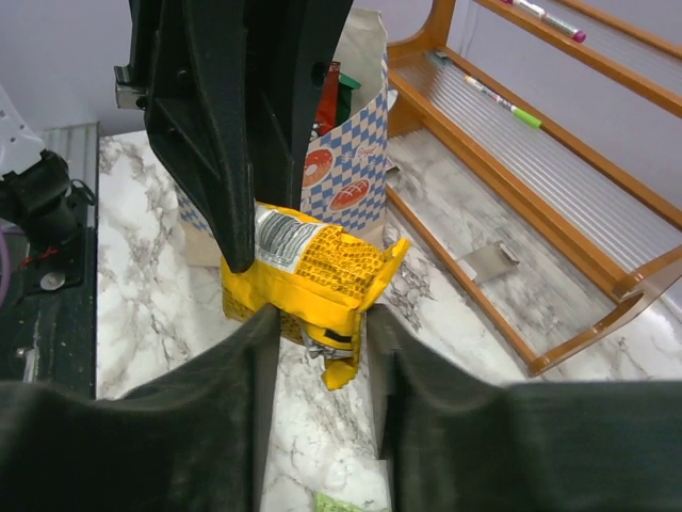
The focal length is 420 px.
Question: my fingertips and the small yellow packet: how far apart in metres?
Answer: 0.019 m, roughly.

